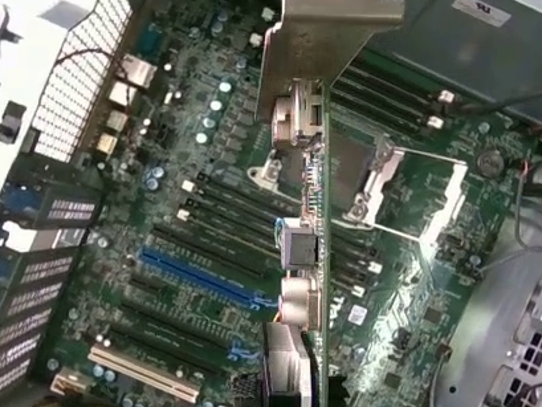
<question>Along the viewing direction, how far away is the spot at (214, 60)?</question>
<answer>39.7 cm</answer>
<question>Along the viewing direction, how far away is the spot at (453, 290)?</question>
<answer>39.8 cm</answer>
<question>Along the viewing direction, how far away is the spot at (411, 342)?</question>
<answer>39.4 cm</answer>
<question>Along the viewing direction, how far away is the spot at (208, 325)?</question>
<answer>38.7 cm</answer>
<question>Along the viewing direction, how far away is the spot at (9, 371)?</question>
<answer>33.5 cm</answer>
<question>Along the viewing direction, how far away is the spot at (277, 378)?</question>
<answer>12.9 cm</answer>
